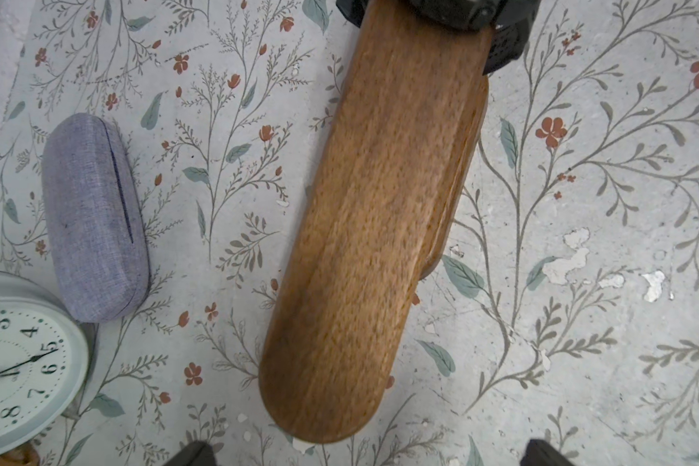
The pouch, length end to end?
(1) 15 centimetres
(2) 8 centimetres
1
